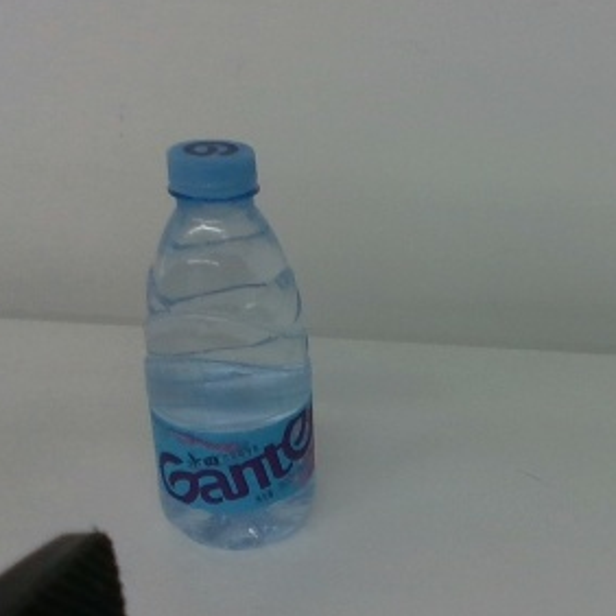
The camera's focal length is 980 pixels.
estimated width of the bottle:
6.4 centimeters
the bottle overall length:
17.1 centimeters
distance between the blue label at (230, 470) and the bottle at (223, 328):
6.1 centimeters
